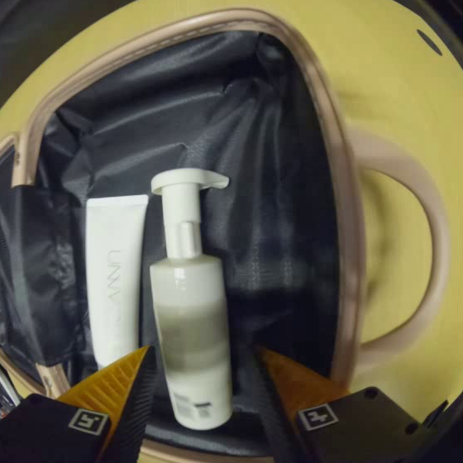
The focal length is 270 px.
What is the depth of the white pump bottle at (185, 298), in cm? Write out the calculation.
True size ≈ 3.7 cm
Edges: (153, 299), (225, 298)
Apparent size = √((225 - 153)² + (299 - 298)²) = 72 px
Depth = focal length · true size / apparent size = 270 · 3.7 / 72 = 13.9 cm
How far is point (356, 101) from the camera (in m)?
0.125
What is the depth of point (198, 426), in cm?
13.4
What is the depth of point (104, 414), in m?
0.068
